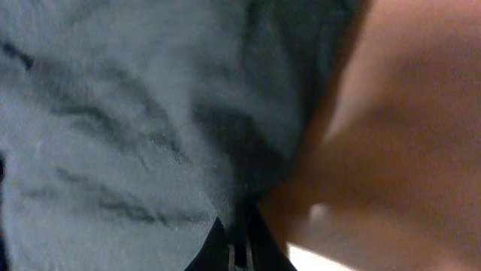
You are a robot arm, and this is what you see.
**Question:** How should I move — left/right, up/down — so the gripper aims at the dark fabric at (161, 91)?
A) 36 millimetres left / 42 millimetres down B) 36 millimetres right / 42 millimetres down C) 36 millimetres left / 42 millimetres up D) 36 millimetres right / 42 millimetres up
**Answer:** C) 36 millimetres left / 42 millimetres up

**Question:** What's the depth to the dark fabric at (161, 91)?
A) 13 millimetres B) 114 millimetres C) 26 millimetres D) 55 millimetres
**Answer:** B) 114 millimetres

